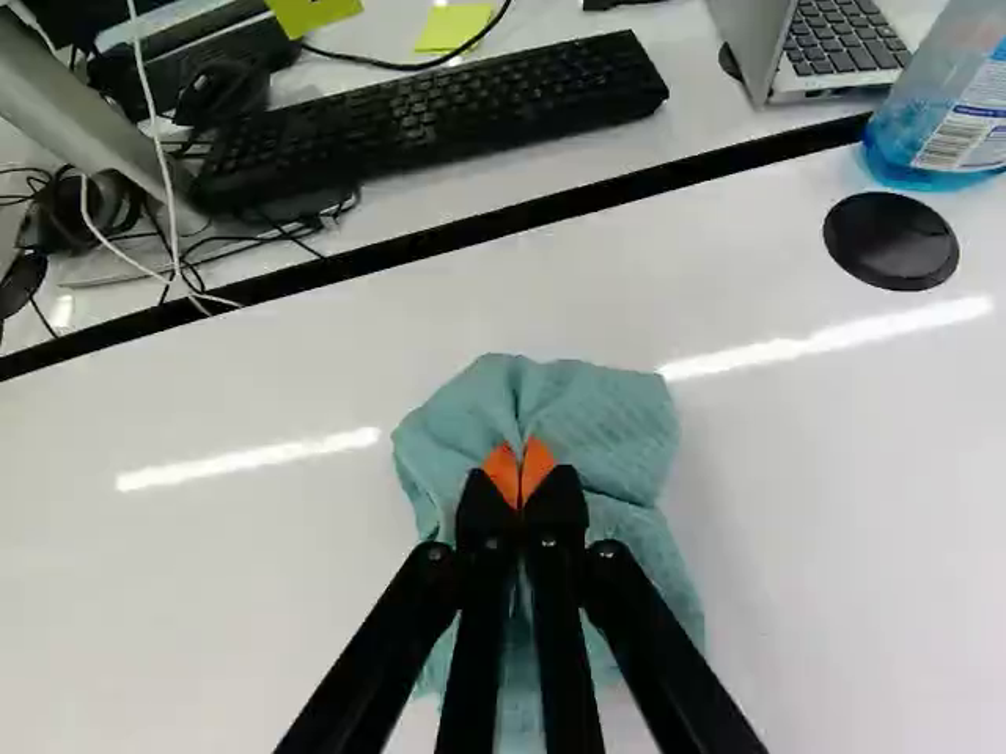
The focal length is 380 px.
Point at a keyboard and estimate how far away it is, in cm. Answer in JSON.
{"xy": [439, 118], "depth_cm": 33.7}
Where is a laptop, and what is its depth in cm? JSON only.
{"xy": [824, 47], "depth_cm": 31.0}
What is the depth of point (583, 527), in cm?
12.9
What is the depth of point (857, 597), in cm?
20.0
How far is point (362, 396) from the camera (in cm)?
29.0
